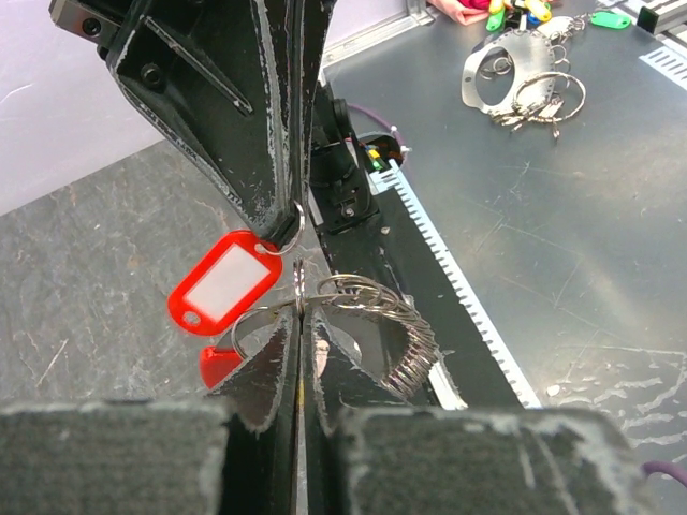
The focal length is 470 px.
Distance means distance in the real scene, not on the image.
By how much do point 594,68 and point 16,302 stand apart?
0.88 m

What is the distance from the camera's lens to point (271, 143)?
0.13m

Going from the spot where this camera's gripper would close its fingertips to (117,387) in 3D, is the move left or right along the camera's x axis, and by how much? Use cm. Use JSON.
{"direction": "left", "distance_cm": 25.8}

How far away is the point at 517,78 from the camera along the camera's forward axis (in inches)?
25.26

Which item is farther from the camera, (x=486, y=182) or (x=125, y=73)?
(x=486, y=182)

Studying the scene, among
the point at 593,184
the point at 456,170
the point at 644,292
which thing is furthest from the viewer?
the point at 456,170

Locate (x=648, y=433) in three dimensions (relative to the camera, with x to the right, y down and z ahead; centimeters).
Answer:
(24.3, 14.2, 38.8)

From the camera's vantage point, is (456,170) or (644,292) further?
(456,170)

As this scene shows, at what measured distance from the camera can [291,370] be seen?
0.314 feet

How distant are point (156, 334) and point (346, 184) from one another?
1.010ft

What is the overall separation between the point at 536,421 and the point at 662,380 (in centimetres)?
46.1

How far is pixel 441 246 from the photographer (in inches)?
21.10

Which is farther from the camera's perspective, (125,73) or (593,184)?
(593,184)

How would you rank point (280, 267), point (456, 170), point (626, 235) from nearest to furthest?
1. point (280, 267)
2. point (626, 235)
3. point (456, 170)

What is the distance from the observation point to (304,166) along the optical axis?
13.7cm

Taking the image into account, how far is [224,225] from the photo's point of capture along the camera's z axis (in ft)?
2.10

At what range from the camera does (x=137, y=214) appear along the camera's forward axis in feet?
2.32

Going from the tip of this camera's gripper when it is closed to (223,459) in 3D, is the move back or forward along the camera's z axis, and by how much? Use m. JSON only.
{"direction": "back", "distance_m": 0.116}

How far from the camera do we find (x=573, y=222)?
0.51 m

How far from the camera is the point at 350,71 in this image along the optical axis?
2.535 feet

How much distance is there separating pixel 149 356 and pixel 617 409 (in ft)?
1.60

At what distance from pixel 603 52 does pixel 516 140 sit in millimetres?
190

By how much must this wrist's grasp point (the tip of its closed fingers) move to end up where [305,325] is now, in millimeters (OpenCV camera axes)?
(3, 0, -21)

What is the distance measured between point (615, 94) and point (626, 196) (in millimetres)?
165

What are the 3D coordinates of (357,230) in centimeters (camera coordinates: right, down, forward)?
(1.6, -3.4, 57.8)

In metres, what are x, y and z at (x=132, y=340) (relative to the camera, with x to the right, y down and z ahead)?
(-0.269, 0.106, 0.569)

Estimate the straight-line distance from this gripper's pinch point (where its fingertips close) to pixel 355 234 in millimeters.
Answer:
430
